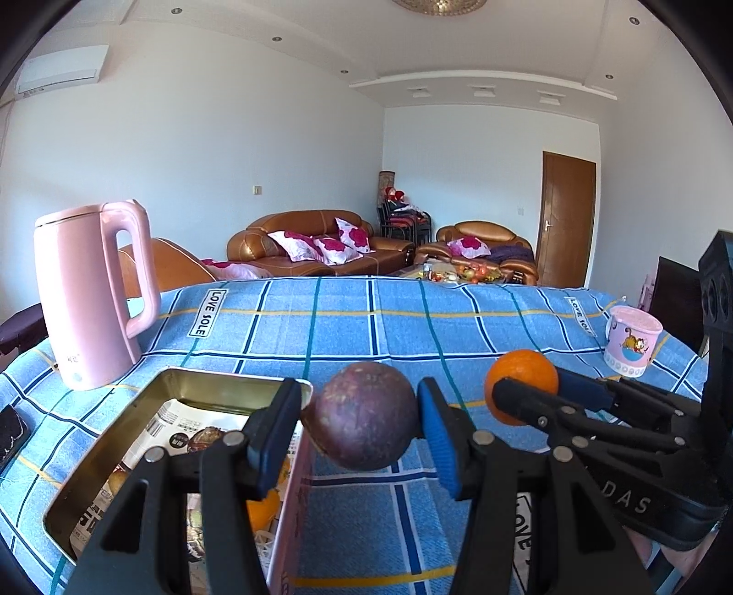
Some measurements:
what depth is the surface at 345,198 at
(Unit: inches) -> 141.8 inches.
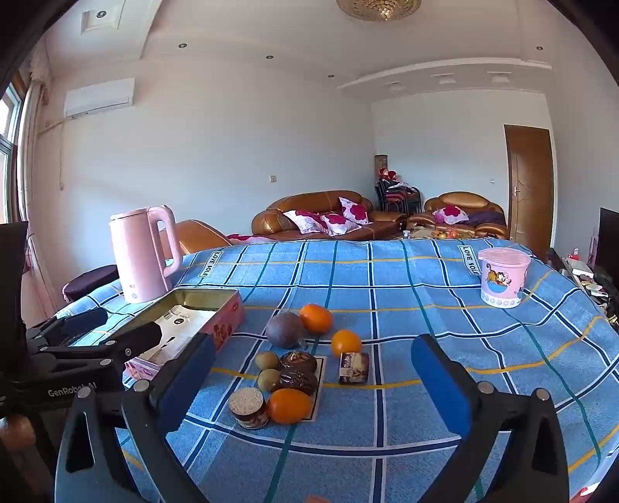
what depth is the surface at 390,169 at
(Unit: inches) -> 163.9 inches.
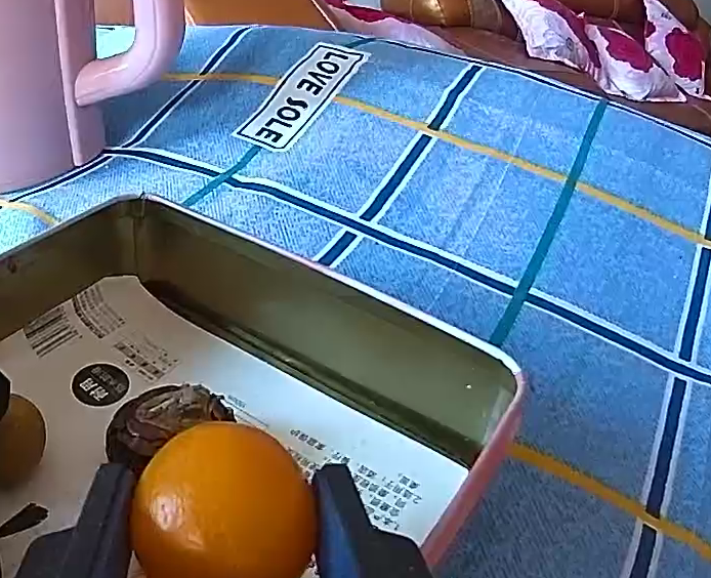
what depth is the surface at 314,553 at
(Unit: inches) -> 4.1 inches.
